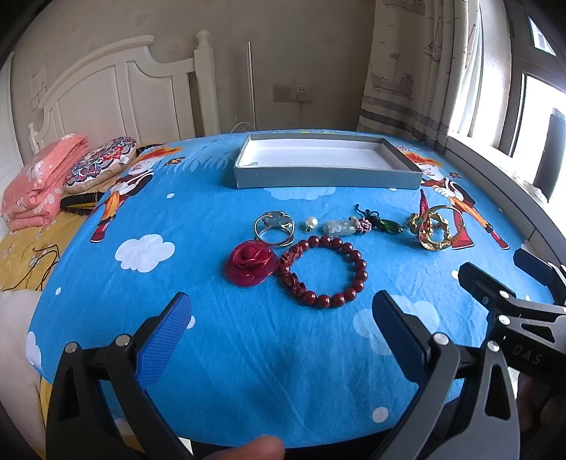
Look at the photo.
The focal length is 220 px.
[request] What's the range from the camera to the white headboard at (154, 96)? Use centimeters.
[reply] 74.9 cm, roughly.
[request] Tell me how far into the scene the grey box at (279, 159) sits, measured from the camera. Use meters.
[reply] Close to 0.377 m.
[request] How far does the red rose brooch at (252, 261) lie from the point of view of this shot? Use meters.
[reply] Around 0.180 m.
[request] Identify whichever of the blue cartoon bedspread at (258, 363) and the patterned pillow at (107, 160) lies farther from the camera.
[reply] That would be the patterned pillow.
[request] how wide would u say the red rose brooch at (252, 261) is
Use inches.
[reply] Roughly 1.8 in.
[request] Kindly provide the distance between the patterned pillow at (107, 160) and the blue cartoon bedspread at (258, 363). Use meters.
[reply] Somewhere around 0.826 m.
